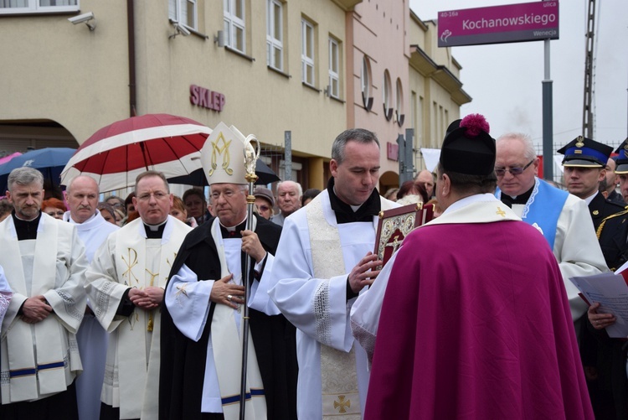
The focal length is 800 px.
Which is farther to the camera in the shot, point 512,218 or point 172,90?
point 172,90

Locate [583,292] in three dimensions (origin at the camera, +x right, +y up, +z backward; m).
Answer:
(1.49, -0.45, -4.42)

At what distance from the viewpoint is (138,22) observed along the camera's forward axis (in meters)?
12.8

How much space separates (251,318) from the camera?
5551 mm

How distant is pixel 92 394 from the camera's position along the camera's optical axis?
22.3ft

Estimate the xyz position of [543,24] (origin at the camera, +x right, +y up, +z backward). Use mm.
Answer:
(2925, 2355, -10148)

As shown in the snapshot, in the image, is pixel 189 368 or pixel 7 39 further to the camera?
pixel 7 39

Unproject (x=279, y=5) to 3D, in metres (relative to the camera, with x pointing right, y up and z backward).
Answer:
(-0.82, 4.82, -18.83)

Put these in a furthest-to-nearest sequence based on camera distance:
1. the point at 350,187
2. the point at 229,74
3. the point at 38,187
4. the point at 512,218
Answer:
the point at 229,74 → the point at 38,187 → the point at 350,187 → the point at 512,218

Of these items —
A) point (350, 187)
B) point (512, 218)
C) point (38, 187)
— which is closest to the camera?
point (512, 218)

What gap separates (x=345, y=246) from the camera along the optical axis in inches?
182

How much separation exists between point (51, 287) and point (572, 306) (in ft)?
13.3

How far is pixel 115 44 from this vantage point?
42.1 ft

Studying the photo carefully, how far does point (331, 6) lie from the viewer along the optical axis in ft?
72.9

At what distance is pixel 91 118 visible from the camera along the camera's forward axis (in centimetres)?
1284

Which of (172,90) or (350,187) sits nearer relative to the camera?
(350,187)

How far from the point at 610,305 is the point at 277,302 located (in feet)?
5.98

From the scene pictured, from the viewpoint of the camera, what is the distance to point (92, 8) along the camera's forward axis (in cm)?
1288

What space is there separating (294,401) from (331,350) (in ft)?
4.31

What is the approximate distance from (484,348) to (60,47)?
1126 cm

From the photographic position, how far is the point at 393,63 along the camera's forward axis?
93.9 feet

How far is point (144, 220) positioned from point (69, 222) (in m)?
0.92

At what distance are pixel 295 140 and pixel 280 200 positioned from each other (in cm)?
971
